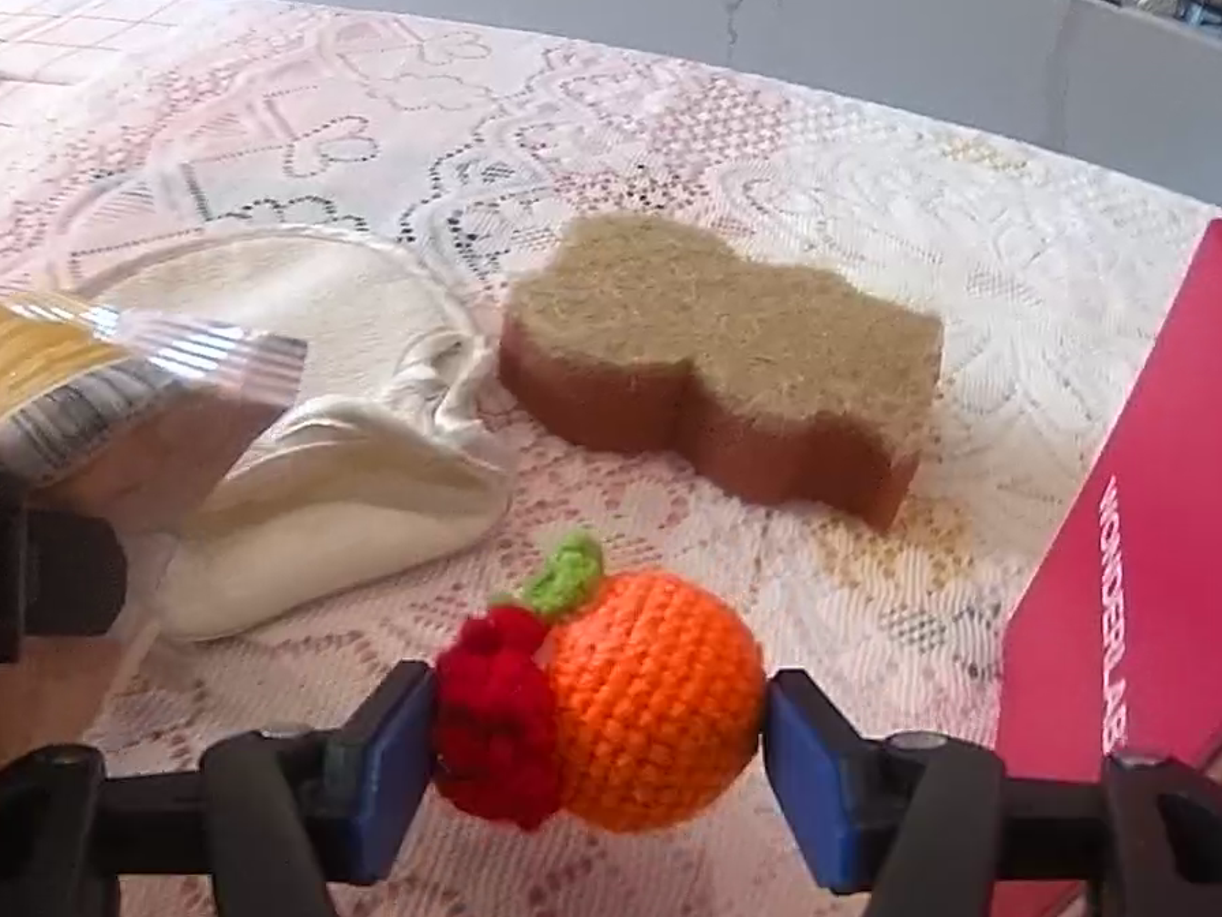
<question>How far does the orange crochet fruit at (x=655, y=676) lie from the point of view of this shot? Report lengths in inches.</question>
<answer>4.7 in</answer>
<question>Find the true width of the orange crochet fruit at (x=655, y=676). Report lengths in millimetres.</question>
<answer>26 mm</answer>
